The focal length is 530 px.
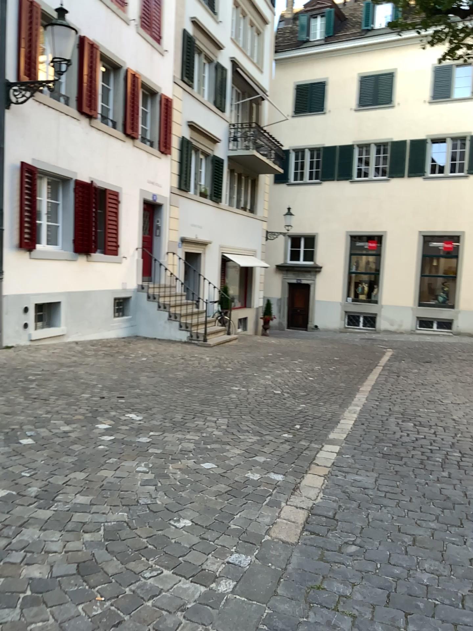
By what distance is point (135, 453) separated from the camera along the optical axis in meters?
3.62

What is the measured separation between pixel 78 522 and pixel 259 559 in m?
0.89

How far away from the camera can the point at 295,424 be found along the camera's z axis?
4672 millimetres

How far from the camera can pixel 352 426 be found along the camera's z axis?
4.67 m

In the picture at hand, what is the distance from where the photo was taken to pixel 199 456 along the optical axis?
3662 mm

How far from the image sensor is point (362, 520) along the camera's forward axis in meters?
2.85

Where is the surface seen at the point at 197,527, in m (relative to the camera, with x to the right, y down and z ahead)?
(-0.19, 1.08, 2.61)

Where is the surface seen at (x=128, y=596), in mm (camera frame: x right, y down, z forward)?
(-418, 1119, 2051)

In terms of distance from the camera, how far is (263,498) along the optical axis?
3.03 metres

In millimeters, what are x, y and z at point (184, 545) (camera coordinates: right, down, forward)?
(-235, 1092, 2439)

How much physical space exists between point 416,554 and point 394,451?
5.11ft

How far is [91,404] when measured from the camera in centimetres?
485

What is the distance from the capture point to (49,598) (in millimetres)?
1992

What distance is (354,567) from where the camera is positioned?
2373 mm

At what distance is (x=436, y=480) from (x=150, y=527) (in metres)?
1.92
